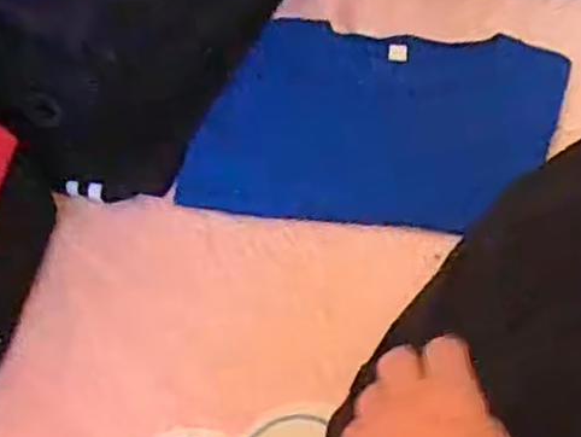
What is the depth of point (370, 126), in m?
0.692
